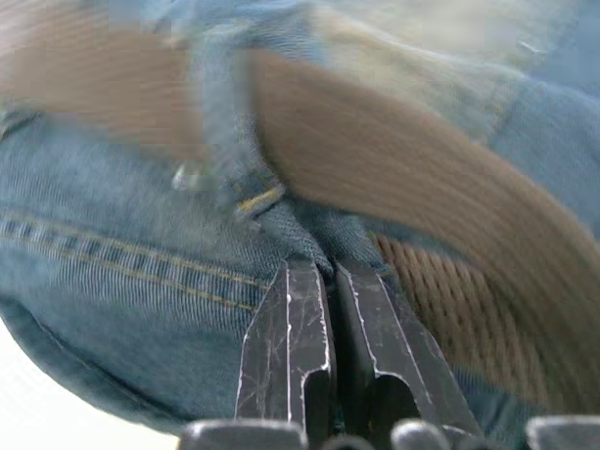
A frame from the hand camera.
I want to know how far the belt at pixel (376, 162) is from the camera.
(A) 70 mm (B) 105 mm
B
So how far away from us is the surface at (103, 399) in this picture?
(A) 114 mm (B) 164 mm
A
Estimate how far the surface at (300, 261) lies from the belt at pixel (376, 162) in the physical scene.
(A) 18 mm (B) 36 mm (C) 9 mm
B
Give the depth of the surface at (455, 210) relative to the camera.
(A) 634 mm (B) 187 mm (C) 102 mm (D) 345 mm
C
